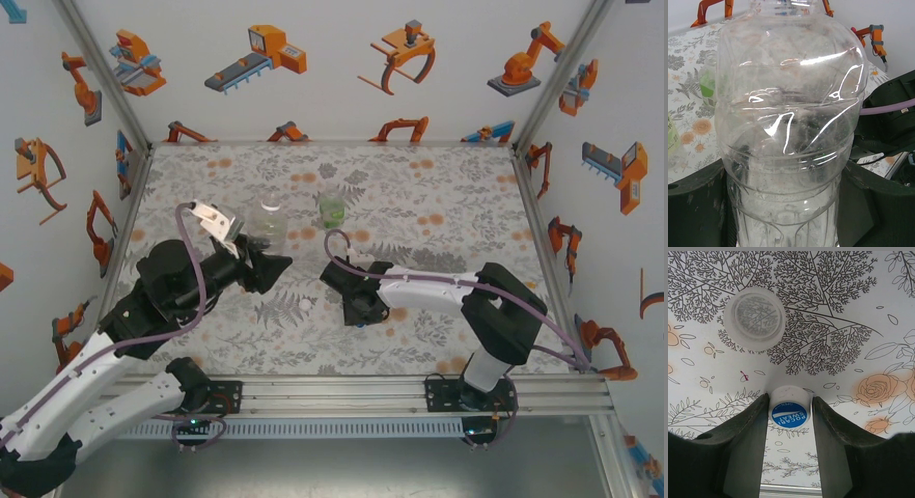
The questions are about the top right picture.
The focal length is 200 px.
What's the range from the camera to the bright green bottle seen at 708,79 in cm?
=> 40.0
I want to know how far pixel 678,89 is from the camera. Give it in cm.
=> 50.1
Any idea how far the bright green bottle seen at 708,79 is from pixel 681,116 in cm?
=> 13.5
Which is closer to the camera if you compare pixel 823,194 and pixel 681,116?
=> pixel 823,194
